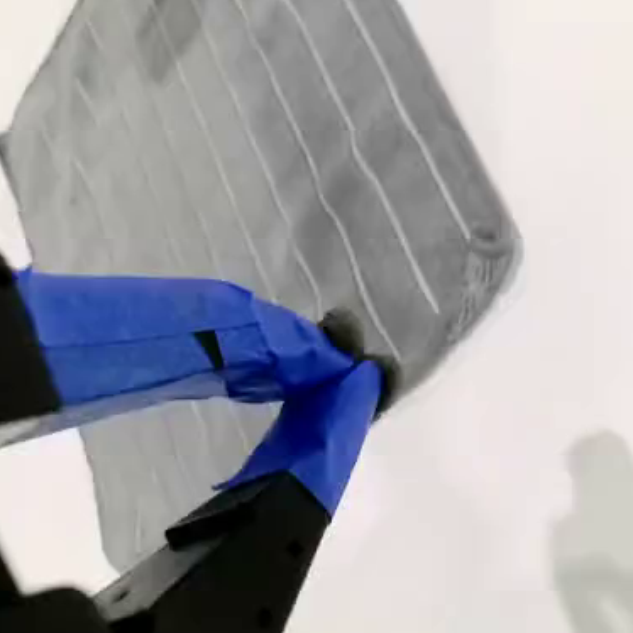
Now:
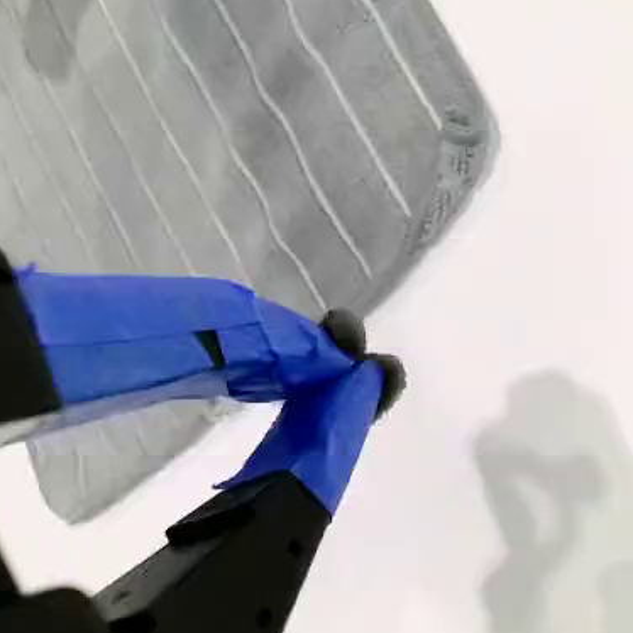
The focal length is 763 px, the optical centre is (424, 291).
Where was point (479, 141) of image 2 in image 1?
[502, 255]
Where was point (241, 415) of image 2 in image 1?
hidden
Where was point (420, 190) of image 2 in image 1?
[449, 292]
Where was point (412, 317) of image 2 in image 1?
[433, 403]
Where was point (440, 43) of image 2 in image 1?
[471, 168]
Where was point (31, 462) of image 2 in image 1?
[97, 519]
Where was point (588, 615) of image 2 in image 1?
out of view
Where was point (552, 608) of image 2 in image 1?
out of view
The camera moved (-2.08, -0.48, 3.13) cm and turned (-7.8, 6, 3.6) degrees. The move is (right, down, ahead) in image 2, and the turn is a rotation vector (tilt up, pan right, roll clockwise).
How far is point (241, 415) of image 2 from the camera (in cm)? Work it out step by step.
In image 1: hidden, so can't triangulate
Estimated depth ≈ 29.6 cm
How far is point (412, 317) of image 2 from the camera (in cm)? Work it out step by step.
In image 1: (433, 403)
Lens distortion: small
Corrected for the turn = (433, 403) rotated by (7.8, -6, -3.6) degrees = (357, 300)
Disparity in x = 357 - 412 = -55 px
Pixels from centre = 357 - 424 = -67 px
Depth = (focal length * move right - pixels from centre * move ahead) / disparity = (763 * (-2.08) - (-67) * 3.13) / (-55) = (-1587.04 - (-209.71)) / (-55) = -1377.33 / (-55) = 25.0 cm
